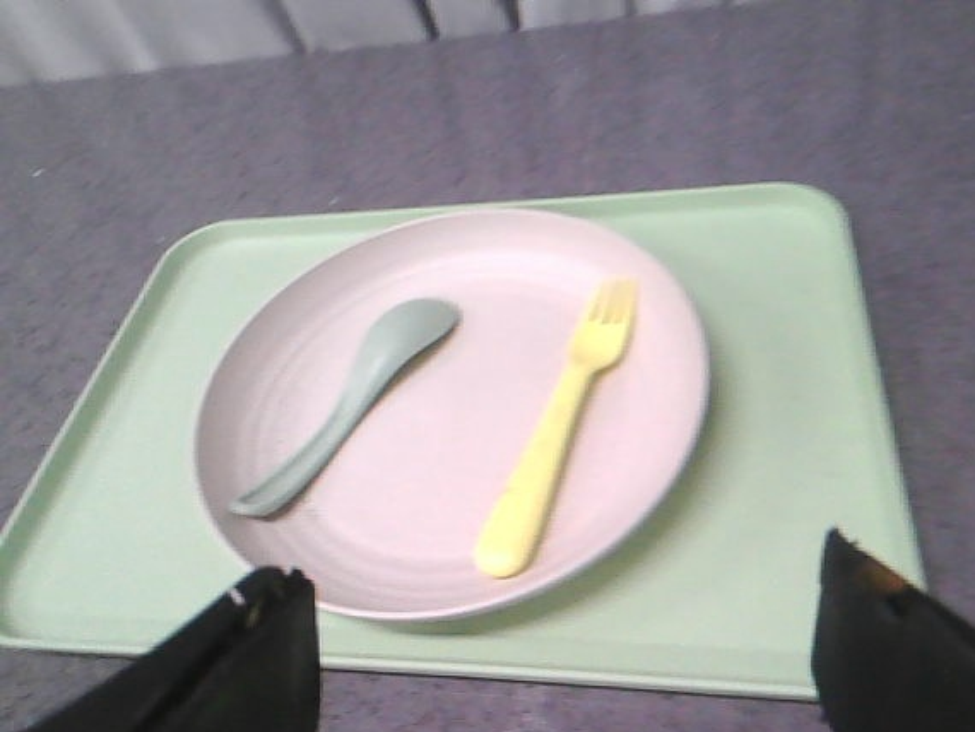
Counting only the direction the gripper points, the plate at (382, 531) is ahead of the jaw tips by twenty-one centimetres.
The horizontal offset in the image from the tool tip to the plate is seven centimetres to the left.
